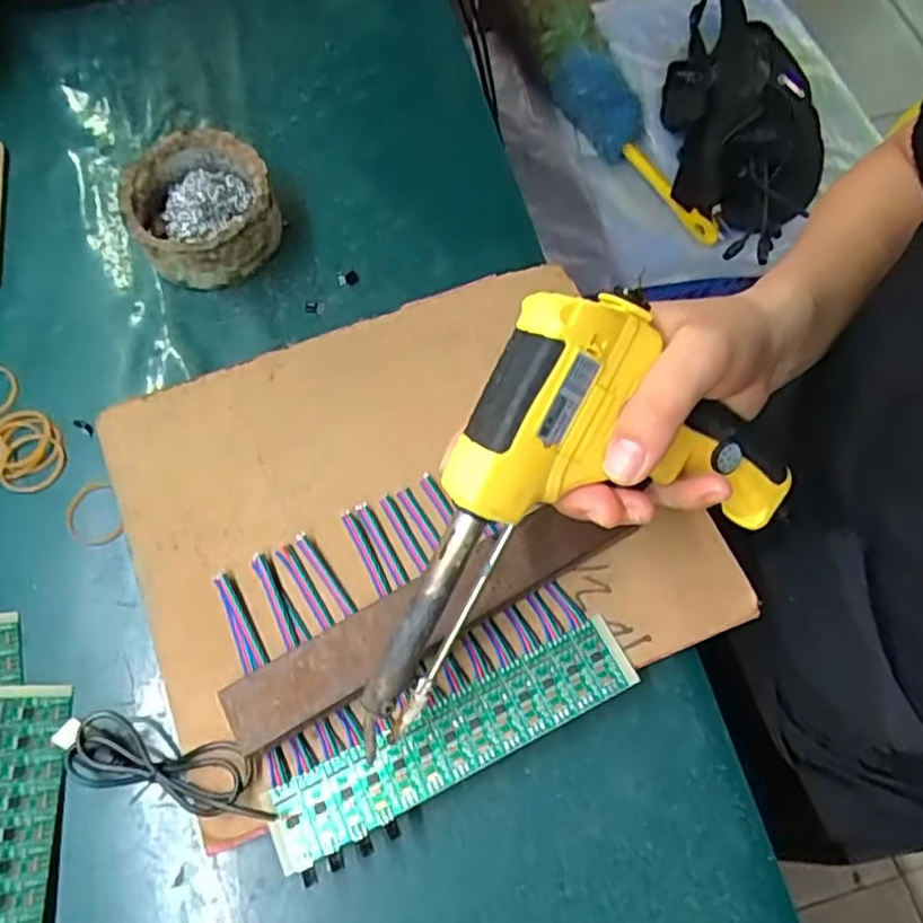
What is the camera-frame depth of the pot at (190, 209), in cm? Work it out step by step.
Edge pixels: (120, 209), (280, 209)
Real size across the line of sight ≈ 9.3 cm
Size in the image = 280 - 120 = 160 px
Focal length ≈ 700 px
Distance from the camera = focal length * real size / size in the image = 700 * 9.3 / 160 = 40.7 cm
